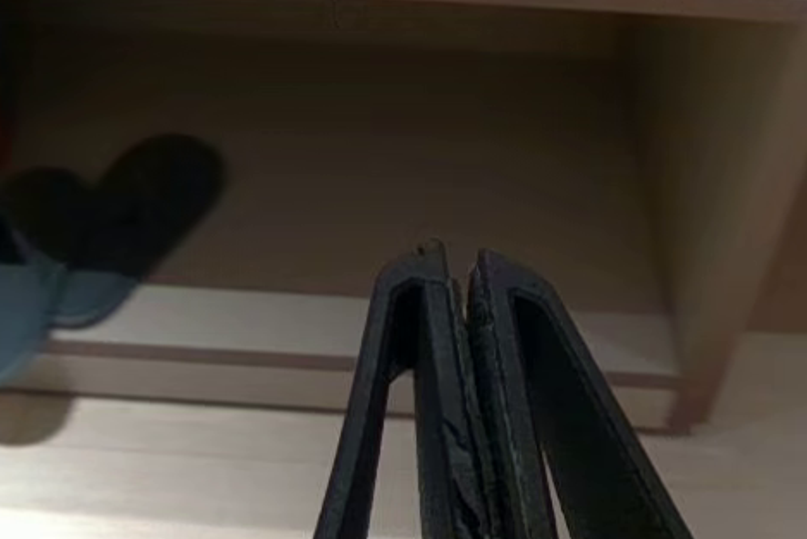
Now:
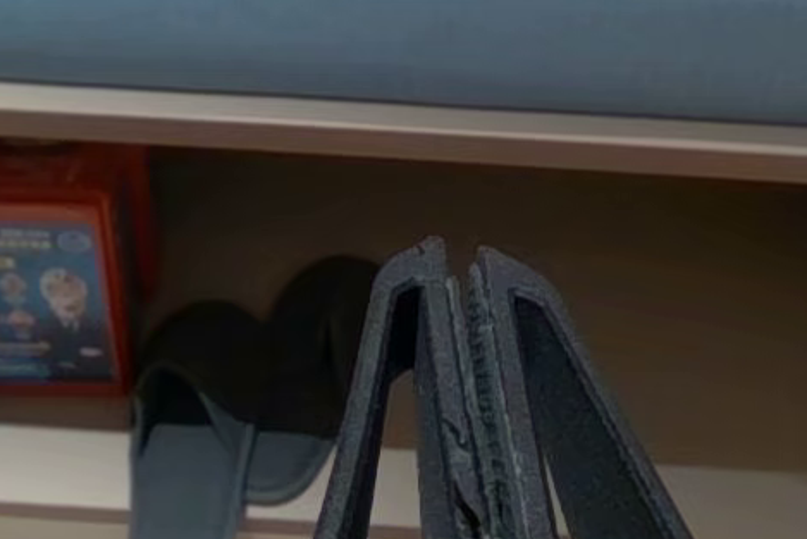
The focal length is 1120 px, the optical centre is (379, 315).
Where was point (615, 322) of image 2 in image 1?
[411, 190]
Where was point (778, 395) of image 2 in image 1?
[547, 248]
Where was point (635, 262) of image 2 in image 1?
[441, 142]
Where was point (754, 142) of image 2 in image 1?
out of view
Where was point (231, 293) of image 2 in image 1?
[69, 164]
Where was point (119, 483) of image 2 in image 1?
out of view
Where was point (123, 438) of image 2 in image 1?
out of view
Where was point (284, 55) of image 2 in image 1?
out of view
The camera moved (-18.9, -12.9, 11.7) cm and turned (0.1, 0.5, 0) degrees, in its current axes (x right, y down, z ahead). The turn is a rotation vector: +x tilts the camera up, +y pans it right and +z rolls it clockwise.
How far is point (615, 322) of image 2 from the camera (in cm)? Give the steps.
Match in image 1: (411, 190)
Lens distortion: small
Without the rotation = (411, 190) rotated by (-0.1, -0.5, 0) degrees = (401, 192)
Parallax in x = 401 - 615 = -214 px
Pixels from centre = 401 - 379 = 22 px
Depth = (focal length * move right - pixels from centre * move ahead) / parallax = (1120 * (-18.9) - 22 * 11.7) / (-214) = (-21168 - 257.4) / (-214) = -21425.4 / (-214) = 100.1 cm
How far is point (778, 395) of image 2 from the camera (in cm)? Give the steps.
Match in image 1: (547, 248)
Lens distortion: small
Without the rotation = (547, 248) rotated by (-0.1, -0.5, 0) degrees = (537, 250)
Parallax in x = 537 - 778 = -241 px
Pixels from centre = 537 - 379 = 158 px
Depth = (focal length * move right - pixels from centre * move ahead) / parallax = (1120 * (-18.9) - 158 * 11.7) / (-241) = (-21168 - 1848.6) / (-241) = -23016.6 / (-241) = 95.5 cm
